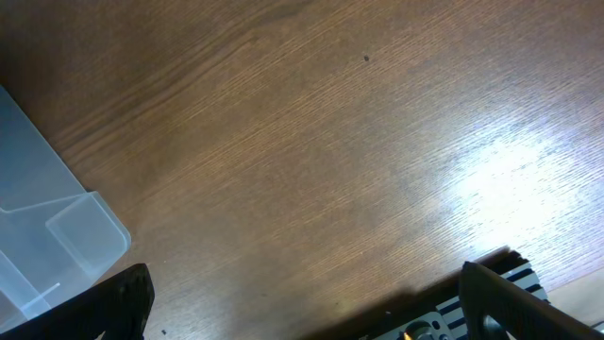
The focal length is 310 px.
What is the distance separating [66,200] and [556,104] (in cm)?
47.5

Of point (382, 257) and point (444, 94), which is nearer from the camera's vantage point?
point (444, 94)

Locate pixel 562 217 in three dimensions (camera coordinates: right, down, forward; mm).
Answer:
(265, 49, 305)

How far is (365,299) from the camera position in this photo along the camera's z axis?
1.099 feet

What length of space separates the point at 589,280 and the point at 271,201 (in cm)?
34.1

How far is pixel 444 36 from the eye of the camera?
280mm

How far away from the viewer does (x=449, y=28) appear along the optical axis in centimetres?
27.8

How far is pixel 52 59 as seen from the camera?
0.303m

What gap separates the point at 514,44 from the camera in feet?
0.910

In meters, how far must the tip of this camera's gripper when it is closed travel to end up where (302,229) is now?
0.230

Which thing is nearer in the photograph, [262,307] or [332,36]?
[332,36]

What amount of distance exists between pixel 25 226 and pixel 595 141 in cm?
50.4

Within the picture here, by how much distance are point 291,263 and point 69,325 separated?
28.0cm

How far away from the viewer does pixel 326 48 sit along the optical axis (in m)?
0.287

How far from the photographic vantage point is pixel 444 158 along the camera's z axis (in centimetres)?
30.1

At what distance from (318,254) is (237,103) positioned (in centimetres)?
17.8

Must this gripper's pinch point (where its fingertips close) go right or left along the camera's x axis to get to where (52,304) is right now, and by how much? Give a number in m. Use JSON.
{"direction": "left", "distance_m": 0.178}

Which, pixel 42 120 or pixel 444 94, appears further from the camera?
pixel 42 120

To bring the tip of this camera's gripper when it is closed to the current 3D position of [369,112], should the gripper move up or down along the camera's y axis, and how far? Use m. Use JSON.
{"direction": "up", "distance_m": 0.089}

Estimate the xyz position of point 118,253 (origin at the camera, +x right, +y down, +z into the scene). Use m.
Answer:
(-0.194, 0.091, 0.327)

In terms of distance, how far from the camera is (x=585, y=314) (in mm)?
324

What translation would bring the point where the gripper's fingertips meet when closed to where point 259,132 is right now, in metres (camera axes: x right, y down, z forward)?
(-0.040, -0.071, 0.211)

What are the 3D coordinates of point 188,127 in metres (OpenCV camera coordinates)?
(-0.112, -0.041, 0.309)

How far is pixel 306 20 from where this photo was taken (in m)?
0.283

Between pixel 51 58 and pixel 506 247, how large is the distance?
1.642 ft
